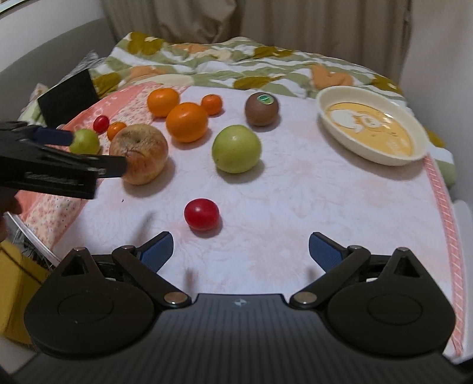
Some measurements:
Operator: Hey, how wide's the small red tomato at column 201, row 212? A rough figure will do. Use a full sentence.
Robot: Edge to edge, the small red tomato at column 201, row 212 spans 3 cm.
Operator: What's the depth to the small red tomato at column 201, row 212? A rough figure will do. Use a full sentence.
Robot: The small red tomato at column 201, row 212 lies at roughly 19 cm from the camera.
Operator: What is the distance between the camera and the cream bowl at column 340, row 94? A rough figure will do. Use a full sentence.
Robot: The camera is separated from the cream bowl at column 340, row 94 by 35 cm.
